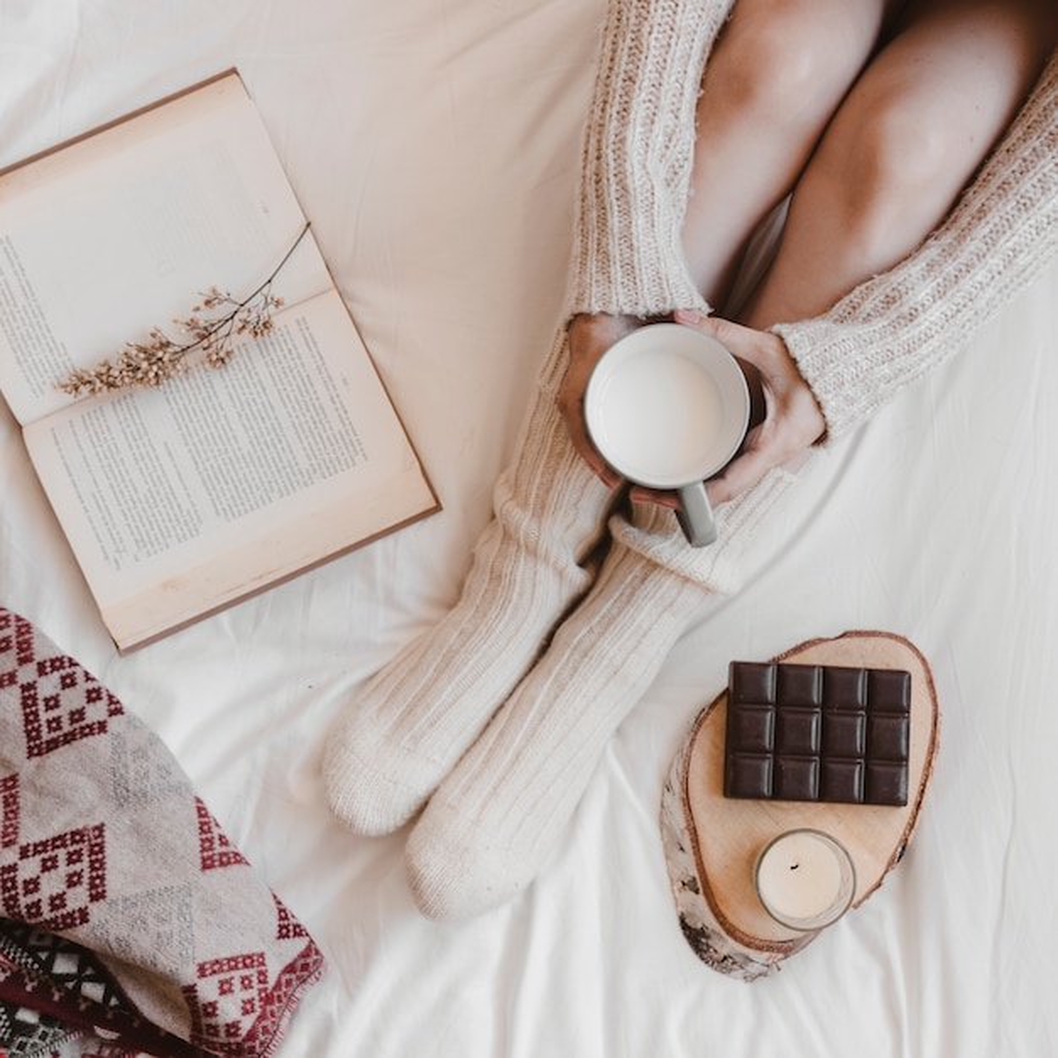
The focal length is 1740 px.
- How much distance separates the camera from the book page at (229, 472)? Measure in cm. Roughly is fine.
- roughly 102 centimeters
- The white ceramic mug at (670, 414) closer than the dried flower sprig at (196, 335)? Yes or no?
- yes
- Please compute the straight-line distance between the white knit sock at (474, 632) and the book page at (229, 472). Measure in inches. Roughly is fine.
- roughly 7 inches
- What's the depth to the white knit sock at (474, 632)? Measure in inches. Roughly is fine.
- roughly 39 inches
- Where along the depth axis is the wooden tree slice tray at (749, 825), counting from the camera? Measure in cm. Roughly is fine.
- roughly 96 centimeters
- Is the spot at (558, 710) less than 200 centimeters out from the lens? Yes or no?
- yes
